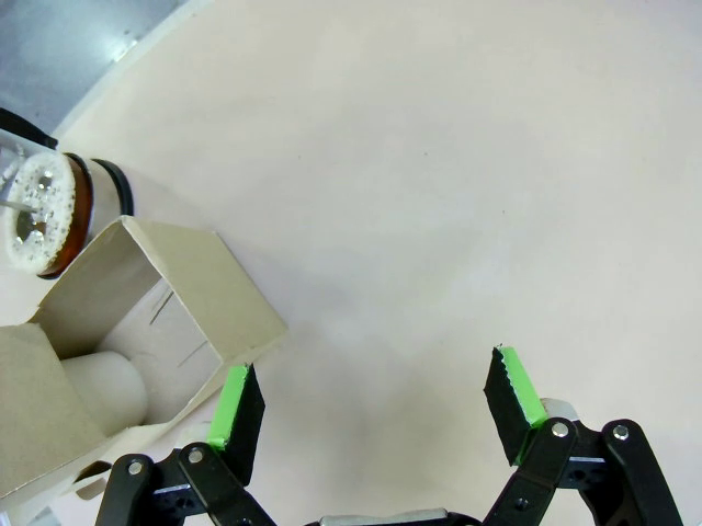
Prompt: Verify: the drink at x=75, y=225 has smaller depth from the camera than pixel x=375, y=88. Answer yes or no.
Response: yes

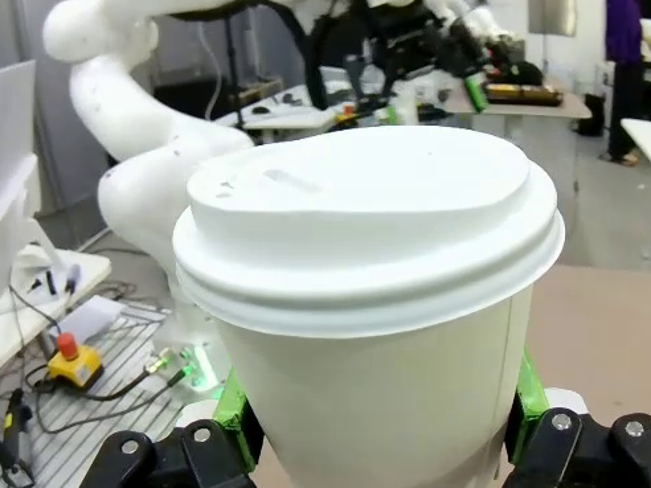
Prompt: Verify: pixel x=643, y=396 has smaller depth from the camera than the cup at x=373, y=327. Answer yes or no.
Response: no

